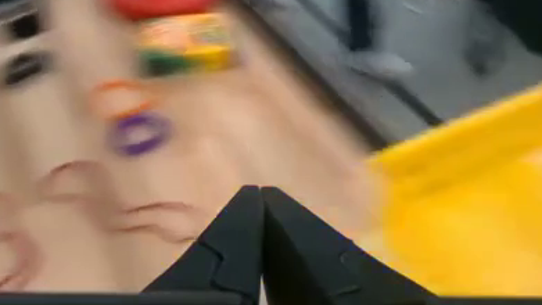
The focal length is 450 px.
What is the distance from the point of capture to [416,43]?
2.030 m

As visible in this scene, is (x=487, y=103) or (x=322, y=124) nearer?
(x=322, y=124)

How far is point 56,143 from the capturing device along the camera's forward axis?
406 millimetres

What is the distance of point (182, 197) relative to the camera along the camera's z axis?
39.4 centimetres

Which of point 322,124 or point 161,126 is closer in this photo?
point 161,126

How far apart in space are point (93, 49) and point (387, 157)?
0.409m

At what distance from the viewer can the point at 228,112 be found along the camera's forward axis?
0.466 meters

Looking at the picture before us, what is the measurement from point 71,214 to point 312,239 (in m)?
0.337

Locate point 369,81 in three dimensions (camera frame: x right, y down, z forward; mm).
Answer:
(385, -286, 1818)

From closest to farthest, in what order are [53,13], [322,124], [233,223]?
[233,223]
[322,124]
[53,13]

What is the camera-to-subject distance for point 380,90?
1.794m

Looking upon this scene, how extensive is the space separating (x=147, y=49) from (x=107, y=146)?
0.395 ft

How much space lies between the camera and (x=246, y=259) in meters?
0.069

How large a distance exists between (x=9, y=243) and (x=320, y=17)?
6.277 feet

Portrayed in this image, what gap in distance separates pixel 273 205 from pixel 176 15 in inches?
19.65

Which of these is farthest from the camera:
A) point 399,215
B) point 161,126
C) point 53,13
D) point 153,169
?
point 53,13

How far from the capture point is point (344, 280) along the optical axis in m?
0.065

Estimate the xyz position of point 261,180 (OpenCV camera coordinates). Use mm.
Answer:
(-10, 26, 419)

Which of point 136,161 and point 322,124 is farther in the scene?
point 322,124

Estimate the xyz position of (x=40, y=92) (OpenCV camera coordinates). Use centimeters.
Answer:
(-24.0, -6.3, 44.3)

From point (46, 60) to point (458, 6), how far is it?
224.3 centimetres

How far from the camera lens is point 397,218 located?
22.9cm

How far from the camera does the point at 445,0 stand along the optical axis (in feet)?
7.522
